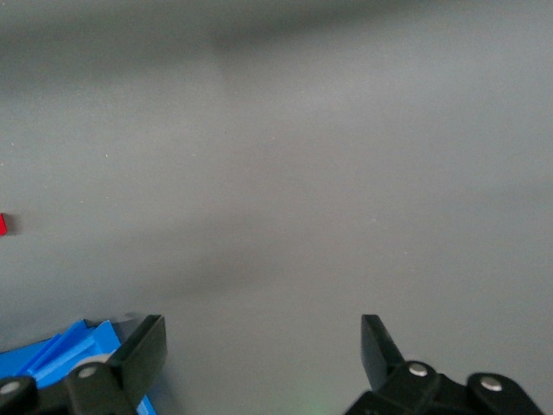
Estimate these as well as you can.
Of the two, the red cube near 3,225 and the point at 17,389, the one nearest the camera is the point at 17,389.
Of the two, the point at 517,361 and the point at 378,90, the one nearest the camera is the point at 378,90.
From the look of it, the point at 52,31 is 48.9cm from the camera.
The estimated depth of the point at 255,244 from the camera is 57.9cm.
Relative to the camera, the point at 349,274 sits at a depth of 59.8cm.
The distance between the camera and the point at 201,141 comes out to 53.4cm.
